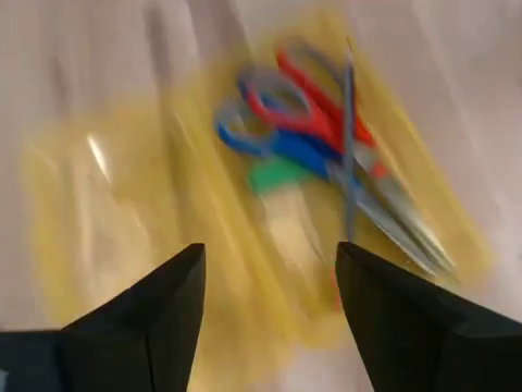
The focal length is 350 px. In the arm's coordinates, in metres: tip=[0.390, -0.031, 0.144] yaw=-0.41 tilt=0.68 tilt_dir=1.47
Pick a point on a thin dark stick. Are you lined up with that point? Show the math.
Thin dark stick: pixel (349, 142)
Where the gripper would land, going straight down: (307, 280)
Gap right in the picture ≈ 0.036 m
Gap up in the picture ≈ 0.096 m
Picture right, in the arm's axes = (cos(yaw), sin(yaw)) = (cos(-0.41), sin(-0.41)) = (0.917, -0.399)
Picture up, in the arm's axes = (-sin(yaw), cos(yaw)) = (0.399, 0.917)
Move = gap right * picture right + gap up * picture up = 0.036 * (0.917, -0.399) + 0.096 * (0.399, 0.917) = (0.071, 0.074) m
Goal = tip + move = (0.390, -0.031) + (0.071, 0.074) = (0.461, 0.043) m
Distance to move = sqrt(0.071^2 + 0.074^2) = 0.103 m
Lined up (within 0.02 m)? 0.103 >= 0.02, so no
